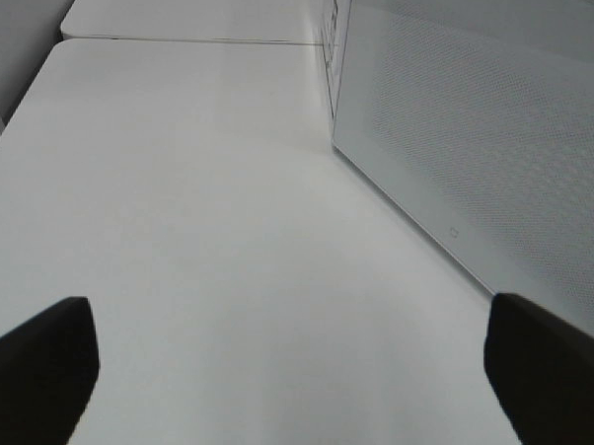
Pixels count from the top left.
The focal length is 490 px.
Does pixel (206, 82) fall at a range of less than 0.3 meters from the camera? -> no
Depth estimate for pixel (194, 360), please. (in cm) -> ~36.7 centimeters
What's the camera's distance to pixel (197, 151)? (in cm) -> ~52.1 centimeters
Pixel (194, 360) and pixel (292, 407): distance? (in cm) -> ~8.0 centimeters
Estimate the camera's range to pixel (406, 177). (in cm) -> ~43.8 centimeters
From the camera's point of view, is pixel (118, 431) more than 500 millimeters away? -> no
